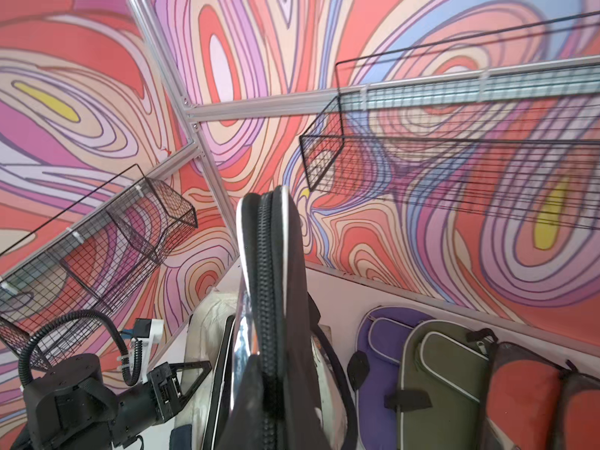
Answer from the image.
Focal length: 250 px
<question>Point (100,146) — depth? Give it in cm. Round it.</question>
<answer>Roughly 49 centimeters.</answer>
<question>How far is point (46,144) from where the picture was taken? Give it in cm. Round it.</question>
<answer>Roughly 41 centimeters.</answer>
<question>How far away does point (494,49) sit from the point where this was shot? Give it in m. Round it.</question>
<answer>Roughly 0.36 meters.</answer>
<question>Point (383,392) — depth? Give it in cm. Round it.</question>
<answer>Roughly 50 centimeters.</answer>
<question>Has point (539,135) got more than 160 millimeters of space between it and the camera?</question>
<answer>Yep.</answer>
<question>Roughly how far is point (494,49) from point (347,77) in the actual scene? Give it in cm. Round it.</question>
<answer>Roughly 20 centimeters.</answer>
